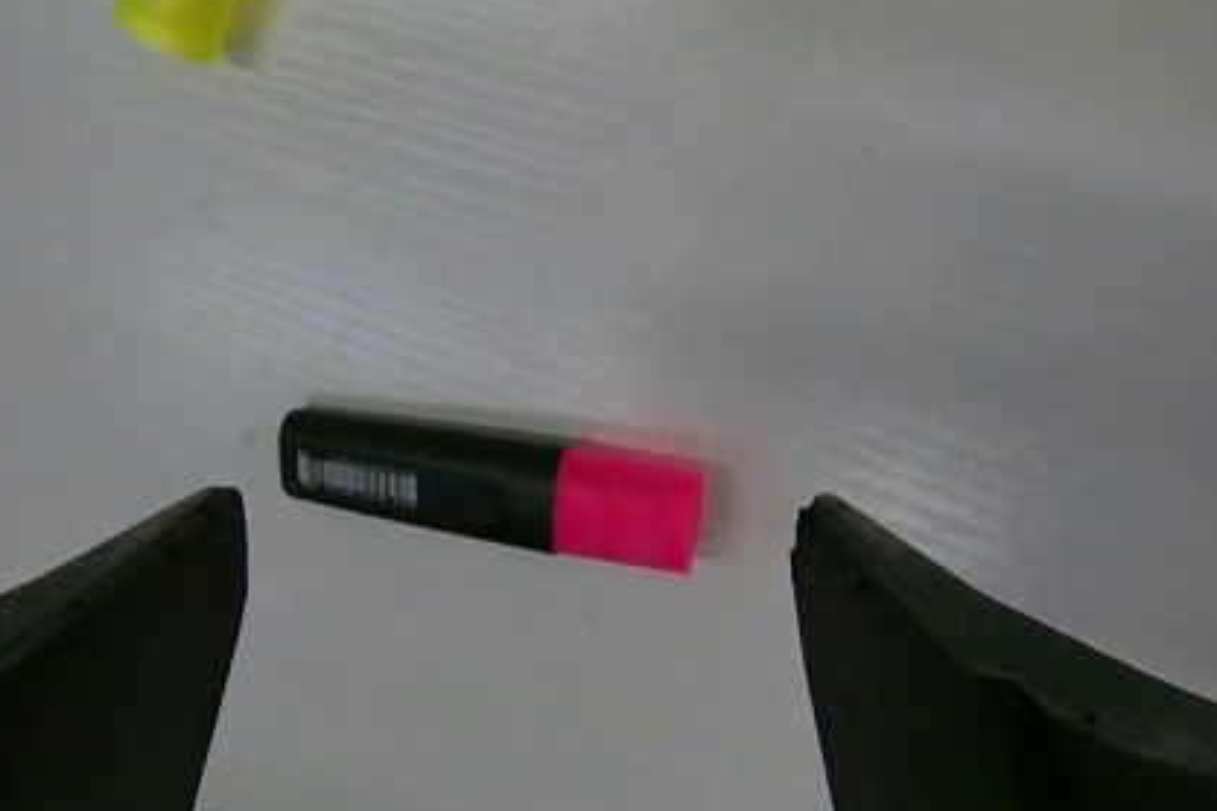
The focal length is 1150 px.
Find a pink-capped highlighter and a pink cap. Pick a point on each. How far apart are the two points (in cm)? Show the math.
Pink-capped highlighter: at (485, 482), depth ≈ 26.8 cm
Pink cap: at (628, 509), depth ≈ 26.0 cm
Gap across the image ≈ 3.3 cm
Depth gap = 26.8 − 26.0 = 0.8 cm
Distance = √(gap across the image² + depth gap²) = √(3.3² + 0.8²) = 3.4 cm
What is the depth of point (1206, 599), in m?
0.25
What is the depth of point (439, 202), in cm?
26.2
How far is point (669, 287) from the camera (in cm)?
25.5
